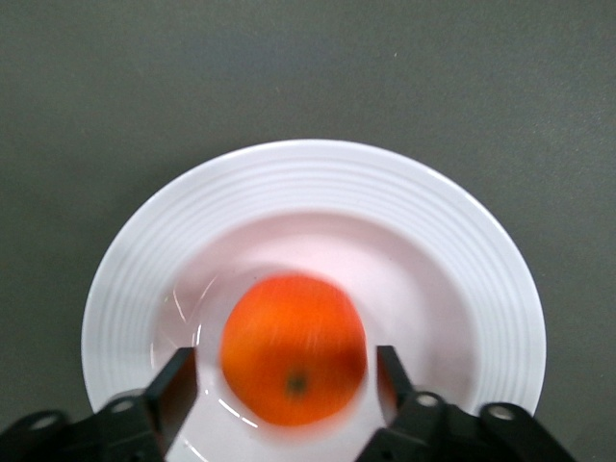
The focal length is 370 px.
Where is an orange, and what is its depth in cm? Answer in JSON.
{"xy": [294, 350], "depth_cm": 14.5}
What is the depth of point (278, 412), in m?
0.148
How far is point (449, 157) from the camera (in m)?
0.184
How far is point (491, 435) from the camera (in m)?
0.096
